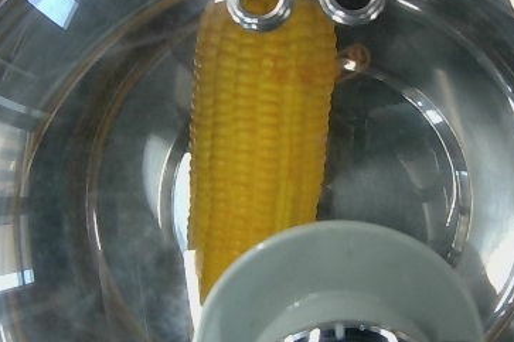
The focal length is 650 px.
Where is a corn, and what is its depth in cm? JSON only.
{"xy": [262, 82], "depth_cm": 22.0}
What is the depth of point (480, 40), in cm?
23.7
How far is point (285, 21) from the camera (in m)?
0.215
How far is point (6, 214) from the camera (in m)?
0.197
